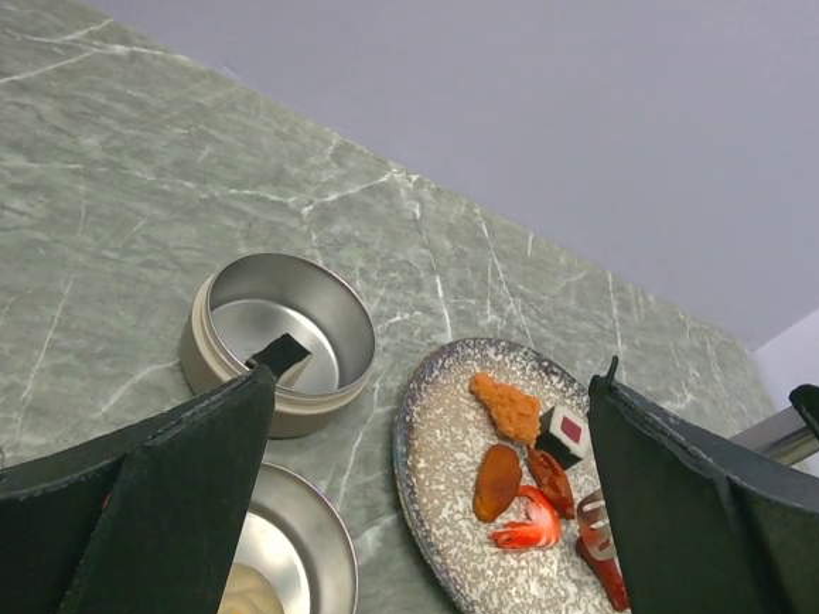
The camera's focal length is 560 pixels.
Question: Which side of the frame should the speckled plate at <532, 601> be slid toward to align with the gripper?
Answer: left

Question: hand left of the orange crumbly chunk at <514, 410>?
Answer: Yes

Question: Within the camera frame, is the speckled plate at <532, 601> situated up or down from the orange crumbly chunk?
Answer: down

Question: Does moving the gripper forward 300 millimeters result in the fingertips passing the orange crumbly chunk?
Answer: Yes

